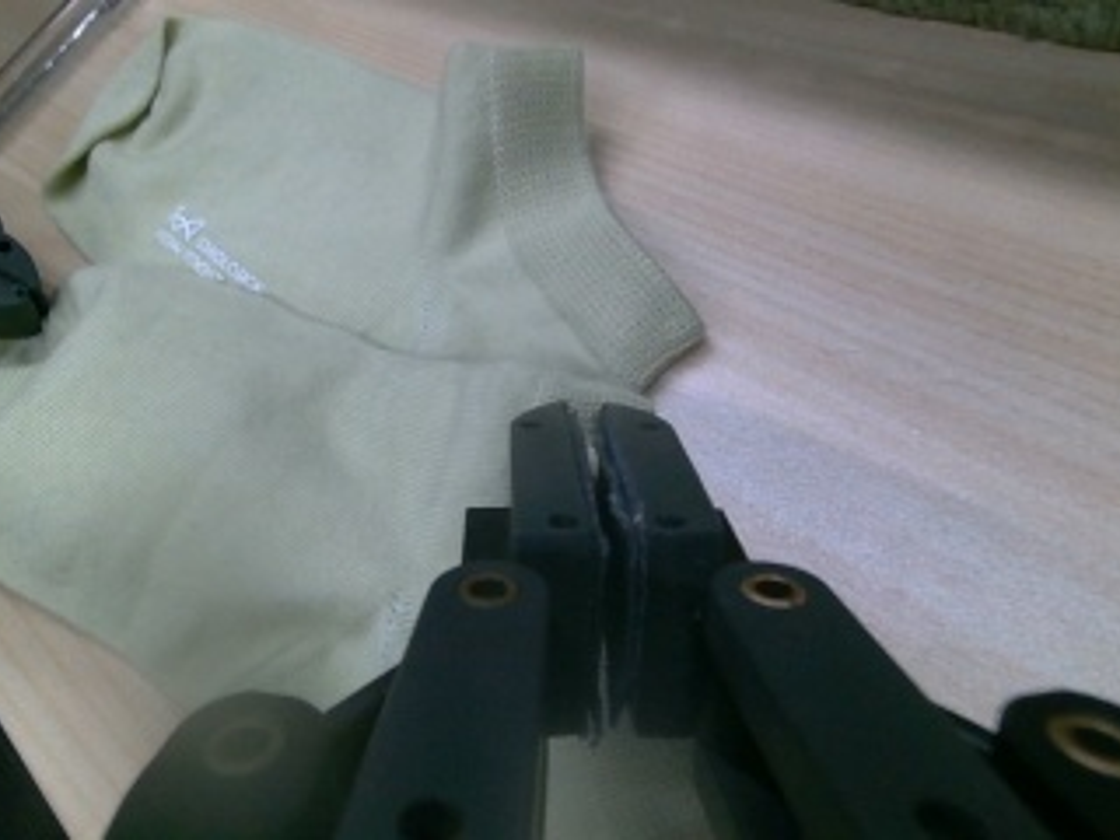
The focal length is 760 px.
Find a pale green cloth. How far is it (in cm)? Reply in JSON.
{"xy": [204, 463], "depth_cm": 14.1}
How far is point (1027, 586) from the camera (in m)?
0.096
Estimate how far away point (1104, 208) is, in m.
0.111
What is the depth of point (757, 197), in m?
0.132
